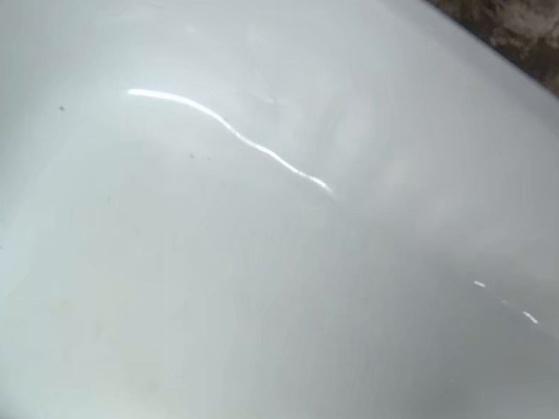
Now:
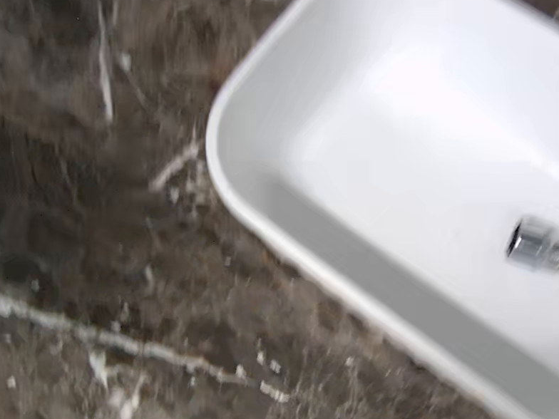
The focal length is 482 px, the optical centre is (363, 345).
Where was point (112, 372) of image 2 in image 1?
out of view
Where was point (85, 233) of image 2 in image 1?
out of view
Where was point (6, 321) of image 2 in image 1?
out of view
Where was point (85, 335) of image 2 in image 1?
out of view
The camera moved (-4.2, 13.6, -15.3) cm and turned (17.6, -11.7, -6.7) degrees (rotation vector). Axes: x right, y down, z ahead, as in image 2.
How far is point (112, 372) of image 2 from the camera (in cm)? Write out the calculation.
Same point in image 1: out of view, so can't triangulate
Estimated depth ≈ 27.6 cm
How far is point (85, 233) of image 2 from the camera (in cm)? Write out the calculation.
Same point in image 1: out of view, so can't triangulate
Estimated depth ≈ 29.8 cm
